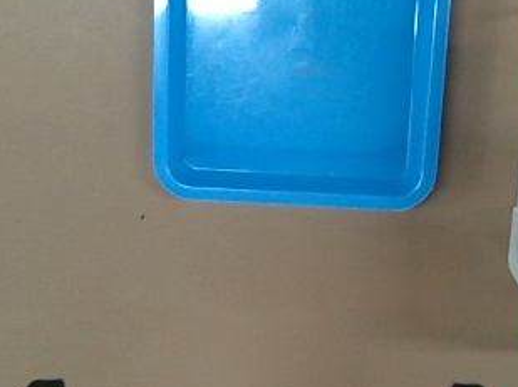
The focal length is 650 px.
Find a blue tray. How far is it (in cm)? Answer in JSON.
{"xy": [302, 19], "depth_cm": 60.7}
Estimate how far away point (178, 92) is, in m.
0.615
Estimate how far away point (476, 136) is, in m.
0.624
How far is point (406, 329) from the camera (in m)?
0.662
